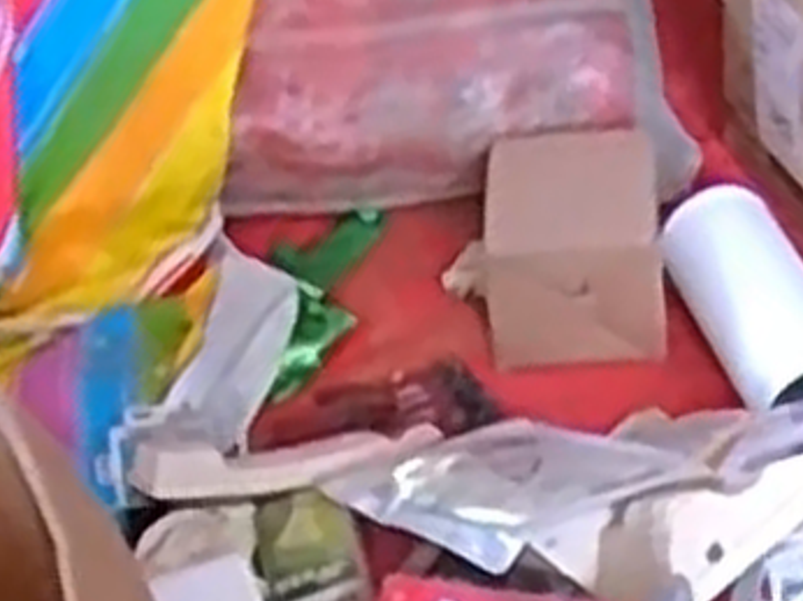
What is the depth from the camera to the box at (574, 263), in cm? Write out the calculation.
Edge pixels: (574, 131), (574, 364)
Real size parallel to the image plane ≈ 15.1 cm
Apparent size = 364 − 131 = 233 px
Focal length ≈ 1810 px
Depth = focal length × real size ÷ apparent size = 1810 × 15.1 ÷ 233 = 117.3 cm
